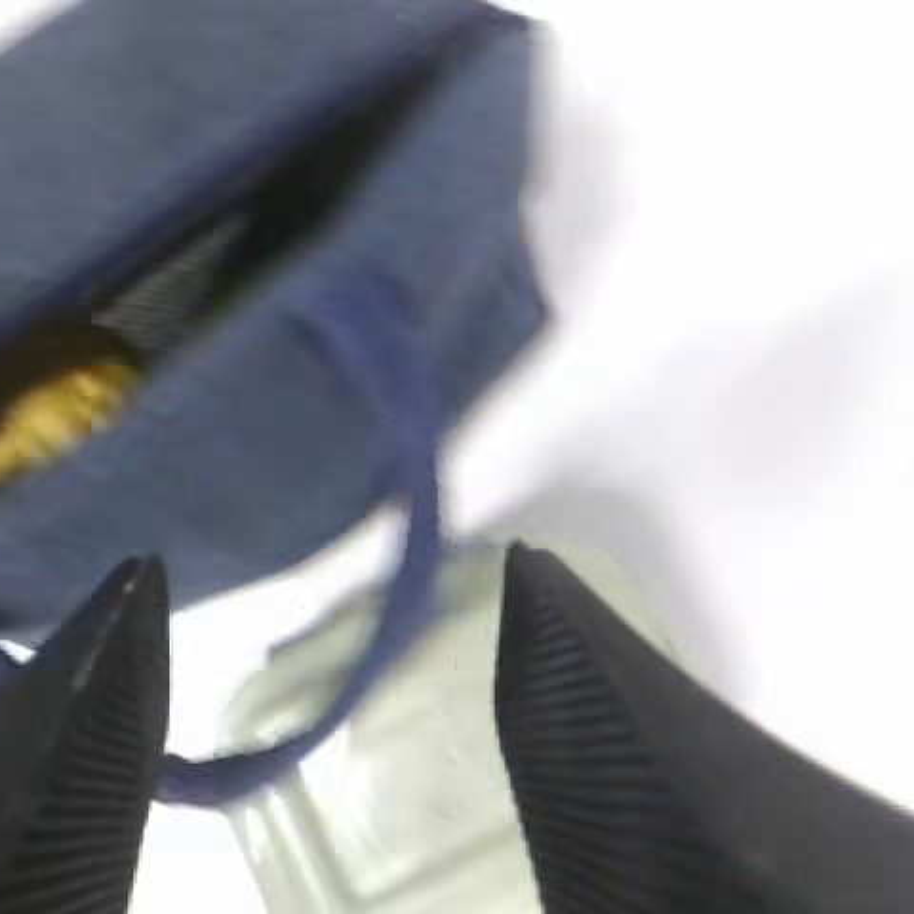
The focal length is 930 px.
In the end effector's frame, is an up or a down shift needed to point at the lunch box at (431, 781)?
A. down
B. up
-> A.
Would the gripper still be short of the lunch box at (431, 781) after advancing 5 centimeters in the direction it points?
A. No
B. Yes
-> B.
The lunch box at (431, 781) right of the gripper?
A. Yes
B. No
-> A.
